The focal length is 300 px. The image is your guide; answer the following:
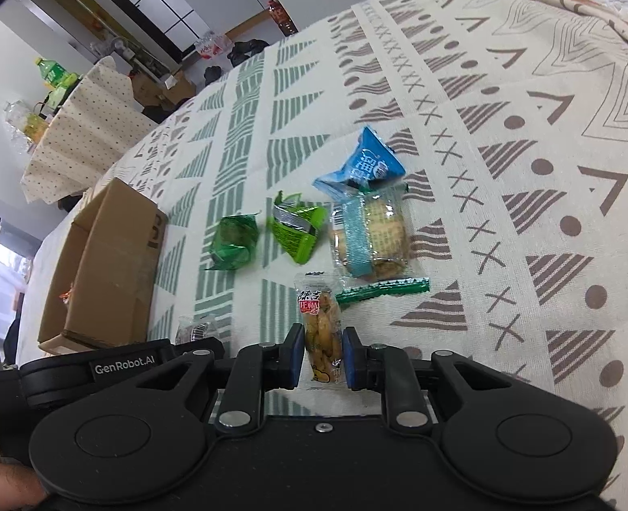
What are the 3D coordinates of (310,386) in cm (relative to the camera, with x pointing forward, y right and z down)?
(18.1, -0.3, 8.4)

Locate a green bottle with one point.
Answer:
(53,74)

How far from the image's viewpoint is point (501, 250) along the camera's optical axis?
15.5cm

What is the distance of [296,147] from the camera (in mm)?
284

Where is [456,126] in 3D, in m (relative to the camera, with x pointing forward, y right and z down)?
(0.204, 0.112, -0.102)

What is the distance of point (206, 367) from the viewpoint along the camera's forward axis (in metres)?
0.081

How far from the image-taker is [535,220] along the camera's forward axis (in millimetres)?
148

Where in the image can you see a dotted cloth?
[79, 126]

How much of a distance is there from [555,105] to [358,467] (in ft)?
0.877

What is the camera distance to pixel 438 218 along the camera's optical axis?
7.37 inches

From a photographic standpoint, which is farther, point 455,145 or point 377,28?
point 377,28

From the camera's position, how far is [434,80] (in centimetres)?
23.2

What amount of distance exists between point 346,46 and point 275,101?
4.78 inches

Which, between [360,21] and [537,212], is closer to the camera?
[537,212]

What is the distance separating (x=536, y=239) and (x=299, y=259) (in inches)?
6.43

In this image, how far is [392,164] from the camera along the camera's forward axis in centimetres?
20.8

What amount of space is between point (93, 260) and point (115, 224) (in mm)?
53

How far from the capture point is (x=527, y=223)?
15.1cm

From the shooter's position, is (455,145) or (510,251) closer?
(510,251)
